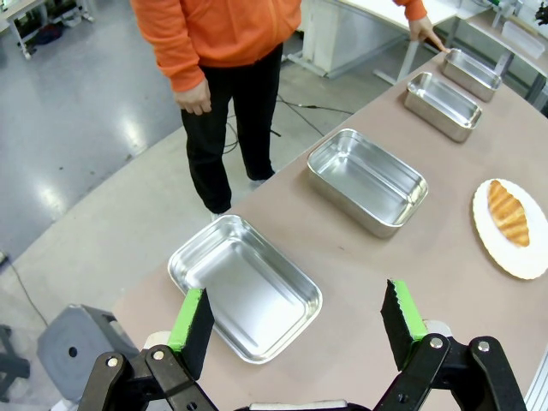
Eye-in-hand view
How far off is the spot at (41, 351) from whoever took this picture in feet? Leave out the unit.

2.3

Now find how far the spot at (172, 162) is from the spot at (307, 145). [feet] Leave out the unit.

2.6

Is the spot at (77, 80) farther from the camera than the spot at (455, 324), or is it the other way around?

spot at (77, 80)

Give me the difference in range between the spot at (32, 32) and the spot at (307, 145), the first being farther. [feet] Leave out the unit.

2.9

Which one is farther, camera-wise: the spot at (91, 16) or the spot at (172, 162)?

spot at (91, 16)

